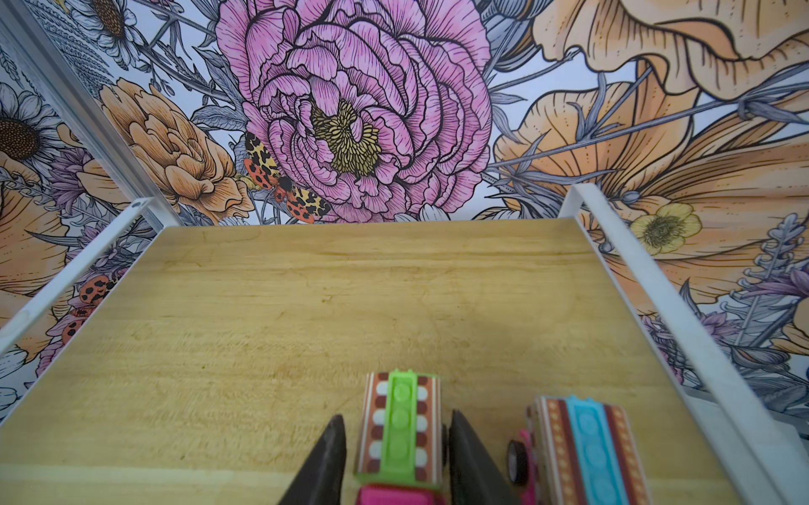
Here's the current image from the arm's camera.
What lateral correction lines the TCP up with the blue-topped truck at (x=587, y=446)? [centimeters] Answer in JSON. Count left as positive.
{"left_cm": -5.4}
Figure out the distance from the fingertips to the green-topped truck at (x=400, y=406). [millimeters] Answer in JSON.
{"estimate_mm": 12}
